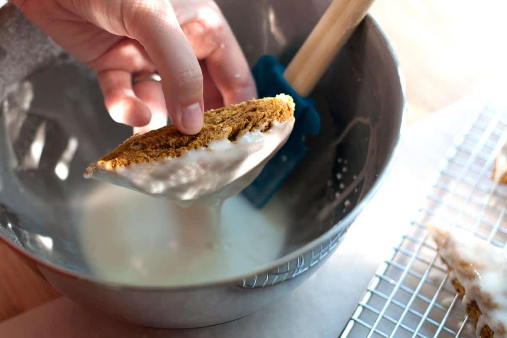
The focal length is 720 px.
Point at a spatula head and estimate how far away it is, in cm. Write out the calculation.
Position in the image: (295, 140)
Endpoints: (260, 207), (283, 67)
Size in pixels = √((283 − 260)² + (207 − 67)²) = 142 px
Physical size ≈ 8.0 cm
Depth = focal length × physical size ÷ size in pixels = 720 × 8.0 ÷ 142 = 40.6 cm
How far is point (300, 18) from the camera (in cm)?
40.1
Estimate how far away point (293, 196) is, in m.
0.420
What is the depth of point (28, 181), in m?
0.390
